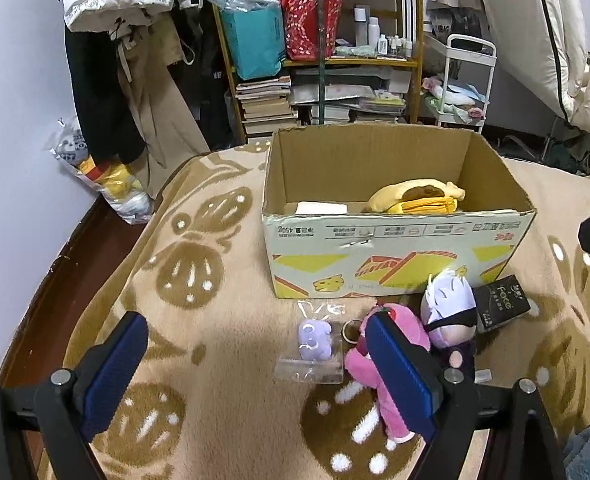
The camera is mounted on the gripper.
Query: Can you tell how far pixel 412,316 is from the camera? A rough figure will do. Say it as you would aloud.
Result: twenty-two centimetres
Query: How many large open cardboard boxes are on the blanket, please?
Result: Just one.
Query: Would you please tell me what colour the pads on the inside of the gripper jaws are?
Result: The pads are dark blue.
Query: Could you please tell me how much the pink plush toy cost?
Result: Sorry, the photo can't show that.
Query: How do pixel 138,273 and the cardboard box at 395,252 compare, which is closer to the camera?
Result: the cardboard box at 395,252
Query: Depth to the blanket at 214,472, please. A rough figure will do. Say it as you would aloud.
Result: eighteen centimetres
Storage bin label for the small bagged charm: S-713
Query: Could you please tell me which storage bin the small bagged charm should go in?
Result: Bin S-713.
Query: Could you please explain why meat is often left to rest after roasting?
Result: Resting lets the juices settle back through the meat, so less is lost when it is carved.
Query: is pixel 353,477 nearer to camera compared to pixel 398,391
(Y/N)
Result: N
